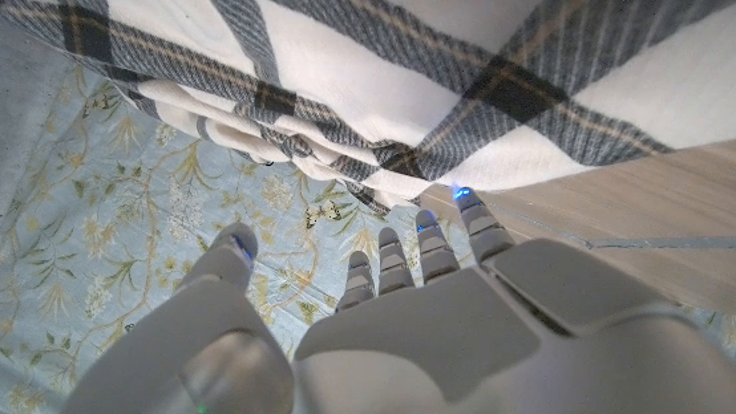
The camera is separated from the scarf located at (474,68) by 148 mm.
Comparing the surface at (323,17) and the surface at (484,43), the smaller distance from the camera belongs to the surface at (484,43).
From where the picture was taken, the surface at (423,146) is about 262 mm away.
